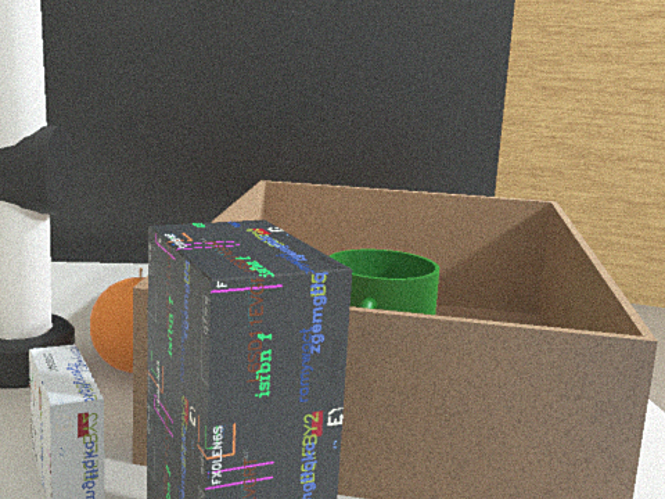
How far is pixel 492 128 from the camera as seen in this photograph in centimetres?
107.5

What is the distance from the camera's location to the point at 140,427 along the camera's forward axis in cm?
53.1

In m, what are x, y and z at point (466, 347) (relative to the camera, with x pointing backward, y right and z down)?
(-0.492, 0.075, 0.056)

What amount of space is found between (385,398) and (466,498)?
7.7 centimetres

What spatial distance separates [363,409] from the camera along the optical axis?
50.9 cm

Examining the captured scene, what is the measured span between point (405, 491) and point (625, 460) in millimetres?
125

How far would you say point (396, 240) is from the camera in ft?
2.907

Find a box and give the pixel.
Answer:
(67, 430)

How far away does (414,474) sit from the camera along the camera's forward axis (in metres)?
0.515

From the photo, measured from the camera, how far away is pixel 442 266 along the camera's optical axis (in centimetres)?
88.7

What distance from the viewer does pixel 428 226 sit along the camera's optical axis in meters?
0.879

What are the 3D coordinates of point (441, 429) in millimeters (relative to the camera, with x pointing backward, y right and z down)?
(-506, 63, 105)

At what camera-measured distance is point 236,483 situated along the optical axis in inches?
14.17
